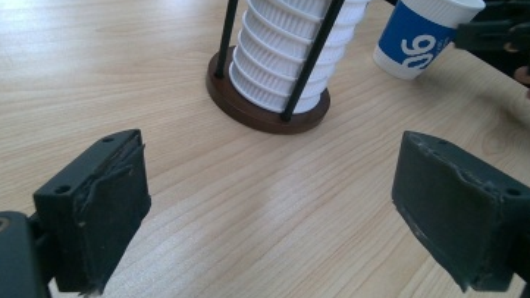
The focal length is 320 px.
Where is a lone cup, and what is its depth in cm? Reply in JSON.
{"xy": [416, 27], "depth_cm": 31.6}
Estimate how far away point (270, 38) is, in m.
0.206
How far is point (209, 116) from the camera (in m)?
0.235
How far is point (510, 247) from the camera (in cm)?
6.7
